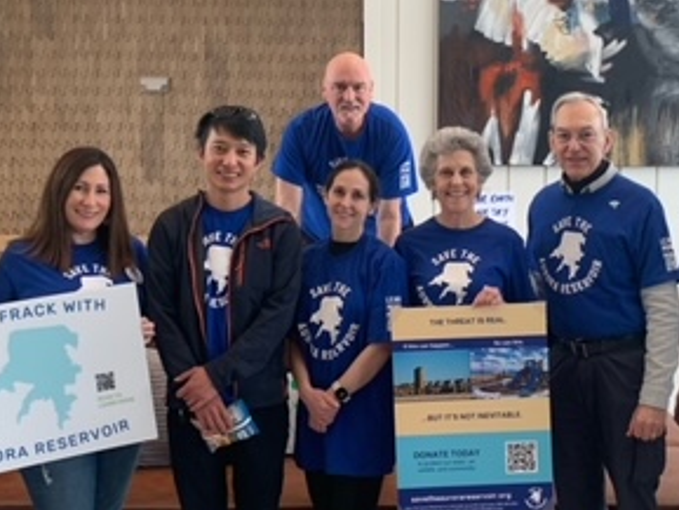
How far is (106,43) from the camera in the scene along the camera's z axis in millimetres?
10255

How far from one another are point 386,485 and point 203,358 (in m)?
0.89

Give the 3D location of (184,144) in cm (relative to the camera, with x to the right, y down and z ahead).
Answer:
(-132, -95, 1028)

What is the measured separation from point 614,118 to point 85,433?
3.99 metres

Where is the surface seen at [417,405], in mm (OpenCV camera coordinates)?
(205, 395, 3113)

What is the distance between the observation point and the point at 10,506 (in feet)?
11.6

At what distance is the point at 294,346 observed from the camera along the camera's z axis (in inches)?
128

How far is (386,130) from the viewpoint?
4177 millimetres

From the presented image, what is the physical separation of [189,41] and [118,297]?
7.35 metres

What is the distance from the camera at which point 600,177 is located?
10.5ft

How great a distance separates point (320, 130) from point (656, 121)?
2.74m

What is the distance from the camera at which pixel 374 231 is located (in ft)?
11.0

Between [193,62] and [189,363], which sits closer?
[189,363]

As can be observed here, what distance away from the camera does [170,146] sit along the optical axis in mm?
10313

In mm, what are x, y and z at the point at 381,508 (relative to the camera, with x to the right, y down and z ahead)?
(127, 751, 3514)

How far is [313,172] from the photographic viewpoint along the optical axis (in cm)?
428

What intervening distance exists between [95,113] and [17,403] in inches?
294

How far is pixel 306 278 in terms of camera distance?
3.23 meters

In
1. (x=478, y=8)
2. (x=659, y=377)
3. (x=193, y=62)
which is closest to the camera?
(x=659, y=377)

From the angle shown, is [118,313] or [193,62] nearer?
[118,313]

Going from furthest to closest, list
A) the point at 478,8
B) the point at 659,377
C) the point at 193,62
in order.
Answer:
1. the point at 193,62
2. the point at 478,8
3. the point at 659,377

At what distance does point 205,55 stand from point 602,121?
24.5 feet

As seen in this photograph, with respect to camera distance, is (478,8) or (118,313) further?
(478,8)
